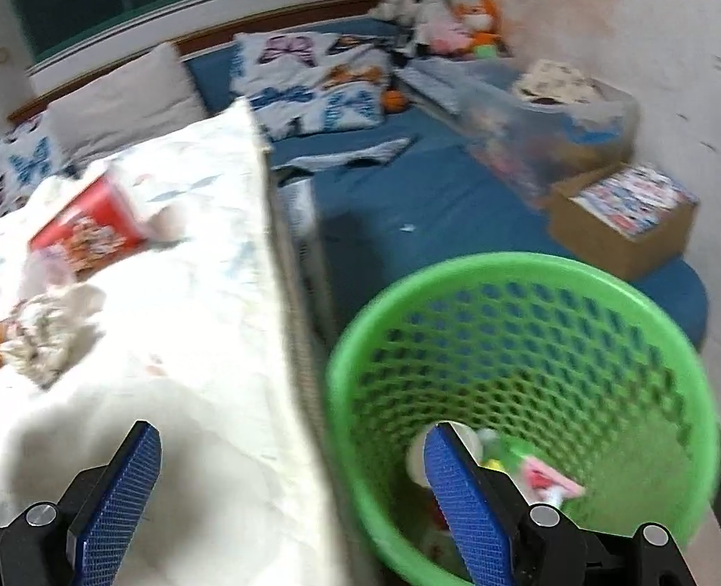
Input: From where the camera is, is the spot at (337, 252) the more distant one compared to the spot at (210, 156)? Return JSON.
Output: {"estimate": true}
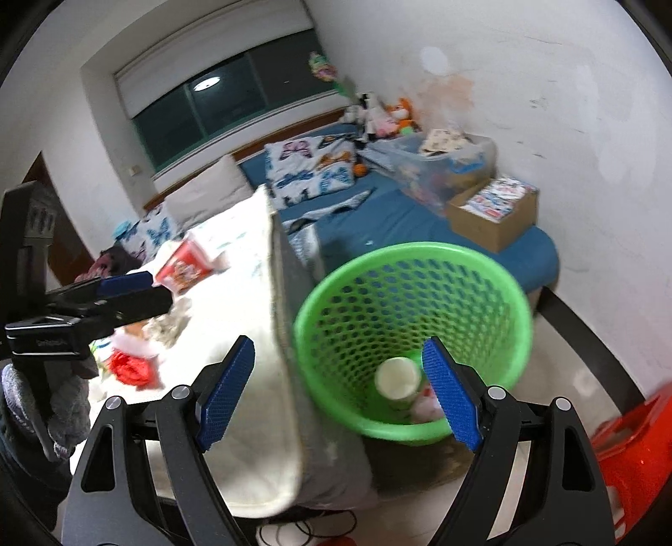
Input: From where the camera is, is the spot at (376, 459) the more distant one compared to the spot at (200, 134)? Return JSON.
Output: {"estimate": false}
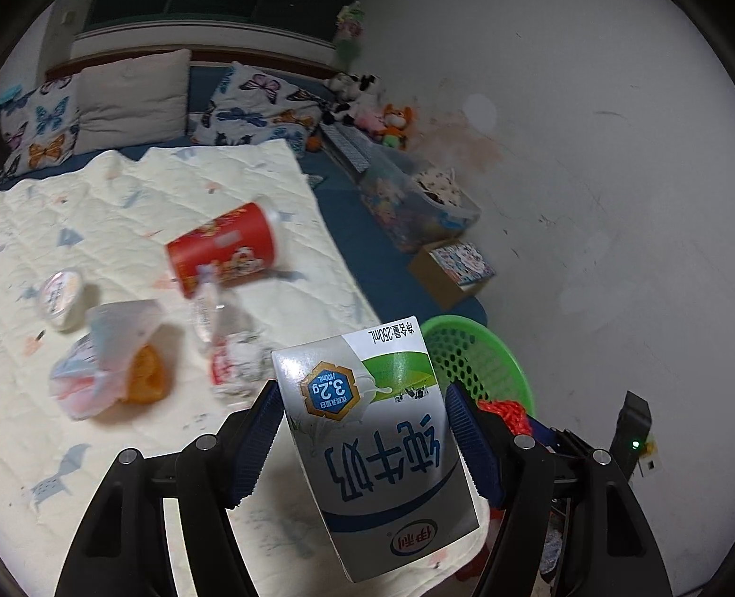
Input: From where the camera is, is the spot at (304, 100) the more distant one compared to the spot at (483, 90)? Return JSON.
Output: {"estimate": true}
